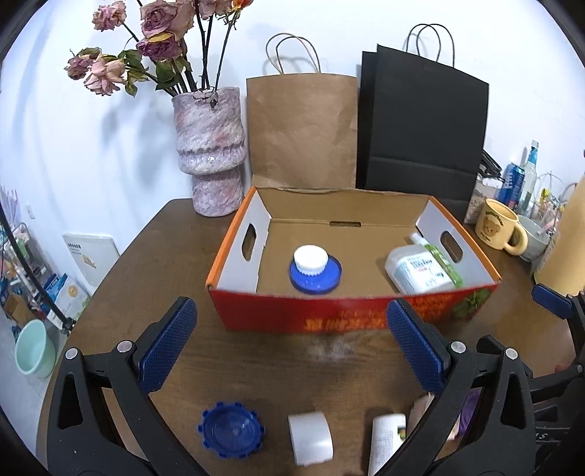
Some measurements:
Q: Depth order question: does the spot at [371, 132] come after the spot at [456, 243] going away from the camera? (yes/no)
A: Yes.
Q: How much farther off is the spot at [397, 113] than the spot at [293, 412]? No need to be exact. Say it as you would aloud.
A: Fifteen centimetres.
Q: Work out which of the spot at [474, 282] and the spot at [259, 385] is closer to the camera.
A: The spot at [259, 385].
Q: Estimate how far from the lens the spot at [336, 272] is. No need to be exact. Say it as you would aloud.
A: Twenty-seven centimetres.
